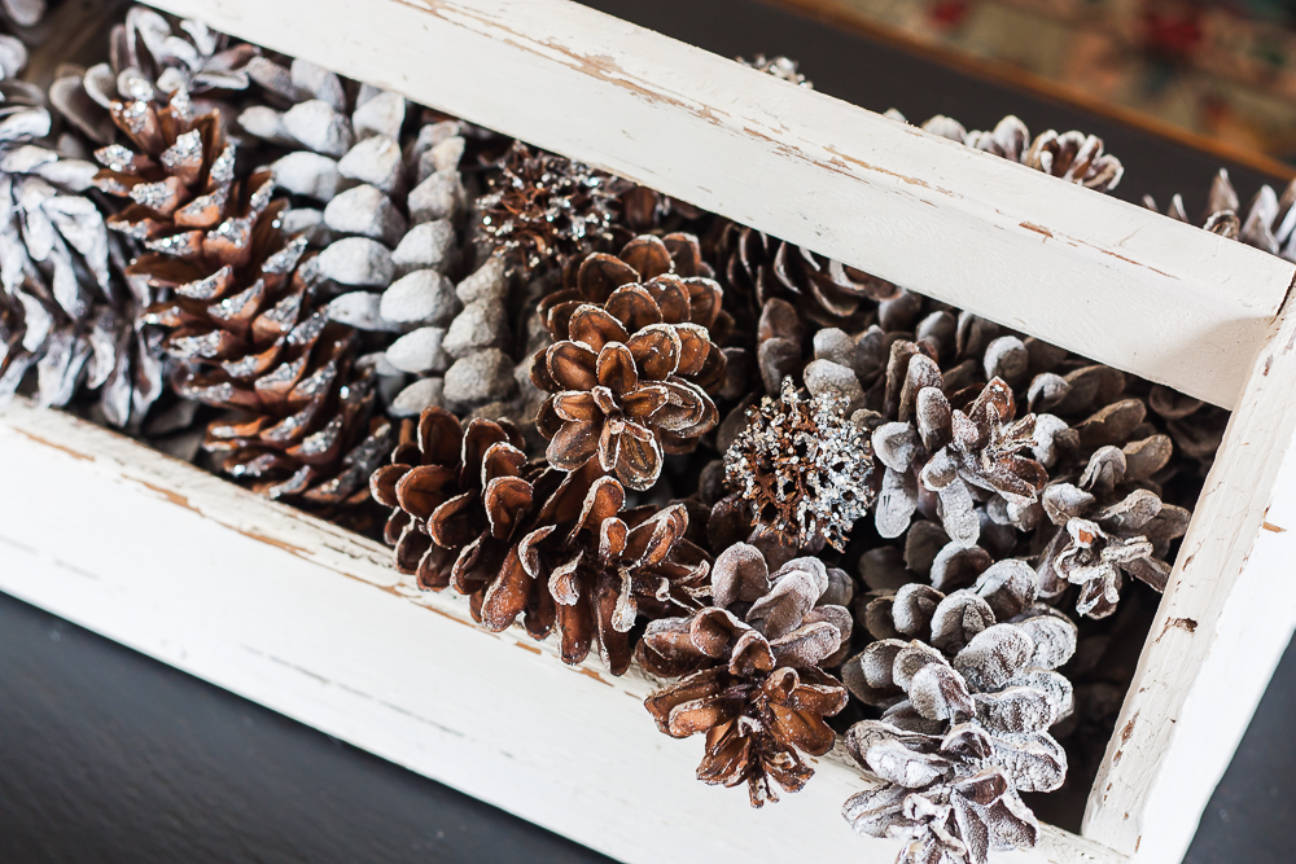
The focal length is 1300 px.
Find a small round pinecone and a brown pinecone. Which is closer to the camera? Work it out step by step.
Small round pinecone: at (753, 671), depth ≈ 27.8 cm
Brown pinecone: at (239, 307), depth ≈ 32.3 cm
Compare the depths: 27.8 < 32.3
Closer to the camera: small round pinecone
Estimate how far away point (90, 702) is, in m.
0.371
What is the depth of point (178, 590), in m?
0.347
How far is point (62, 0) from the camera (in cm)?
38.7
